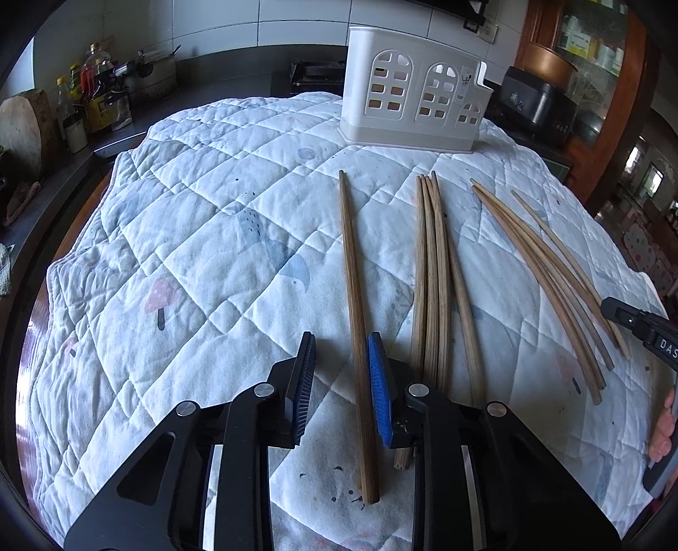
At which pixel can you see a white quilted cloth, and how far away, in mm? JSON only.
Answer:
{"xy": [191, 237], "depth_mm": 166}

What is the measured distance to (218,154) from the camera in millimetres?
246

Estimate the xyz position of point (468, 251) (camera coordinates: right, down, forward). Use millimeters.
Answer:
(96, -18, 183)

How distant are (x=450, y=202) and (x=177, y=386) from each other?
0.251 meters

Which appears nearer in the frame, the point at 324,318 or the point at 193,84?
the point at 324,318

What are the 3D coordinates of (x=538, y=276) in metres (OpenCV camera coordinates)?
(0.163, 0.002, 0.172)

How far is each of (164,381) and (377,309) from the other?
0.124 meters

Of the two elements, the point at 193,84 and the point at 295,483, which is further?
the point at 193,84

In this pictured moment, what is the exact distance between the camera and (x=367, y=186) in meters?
0.220

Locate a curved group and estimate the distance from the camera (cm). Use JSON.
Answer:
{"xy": [546, 271], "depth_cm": 18.1}

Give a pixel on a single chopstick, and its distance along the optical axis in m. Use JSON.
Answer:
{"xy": [353, 304], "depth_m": 0.140}

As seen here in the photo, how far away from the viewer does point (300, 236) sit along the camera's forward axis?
0.572 feet

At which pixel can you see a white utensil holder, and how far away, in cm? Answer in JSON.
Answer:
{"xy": [418, 91], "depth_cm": 23.1}

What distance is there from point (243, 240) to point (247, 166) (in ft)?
0.351

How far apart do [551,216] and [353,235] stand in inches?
10.81

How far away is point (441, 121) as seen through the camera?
267 millimetres

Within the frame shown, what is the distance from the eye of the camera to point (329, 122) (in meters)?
0.318

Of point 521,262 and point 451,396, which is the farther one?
point 521,262

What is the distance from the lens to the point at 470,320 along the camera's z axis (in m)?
0.139

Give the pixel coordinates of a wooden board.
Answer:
(21,132)

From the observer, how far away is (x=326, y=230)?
18.0 cm

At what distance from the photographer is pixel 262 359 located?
0.394 ft
